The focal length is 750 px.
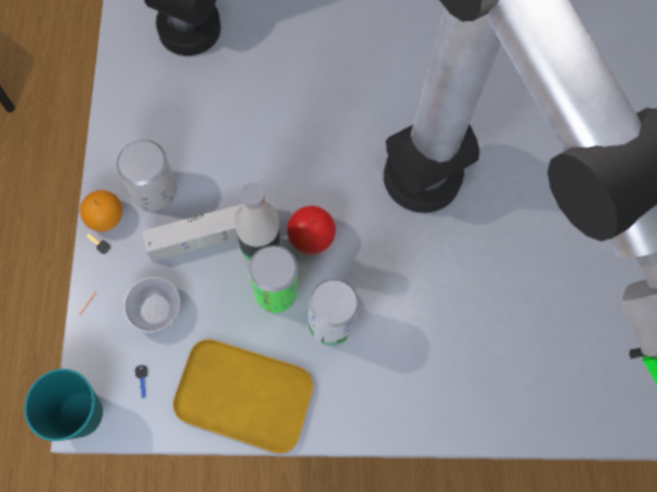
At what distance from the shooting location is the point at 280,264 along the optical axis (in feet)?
3.296

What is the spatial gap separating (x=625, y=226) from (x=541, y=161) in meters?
0.524

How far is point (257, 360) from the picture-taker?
1081 mm

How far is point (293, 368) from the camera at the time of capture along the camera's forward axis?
107.9cm

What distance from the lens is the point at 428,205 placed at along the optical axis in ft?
3.733

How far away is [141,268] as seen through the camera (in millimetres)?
1121

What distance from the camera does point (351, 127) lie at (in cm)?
121.3

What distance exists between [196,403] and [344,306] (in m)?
0.261

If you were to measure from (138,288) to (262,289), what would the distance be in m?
0.214

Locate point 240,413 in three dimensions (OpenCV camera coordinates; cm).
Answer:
(-12.5, 23.5, 105.5)

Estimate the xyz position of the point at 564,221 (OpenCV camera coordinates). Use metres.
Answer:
(0.356, -0.039, 1.172)

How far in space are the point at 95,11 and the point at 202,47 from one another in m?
1.135

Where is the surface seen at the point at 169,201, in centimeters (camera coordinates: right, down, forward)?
(-24.8, -6.9, 114.3)

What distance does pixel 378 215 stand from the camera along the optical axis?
1.164 metres

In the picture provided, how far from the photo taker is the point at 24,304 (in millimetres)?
1877

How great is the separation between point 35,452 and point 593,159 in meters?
1.536

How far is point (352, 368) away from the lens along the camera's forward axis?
1.086 m
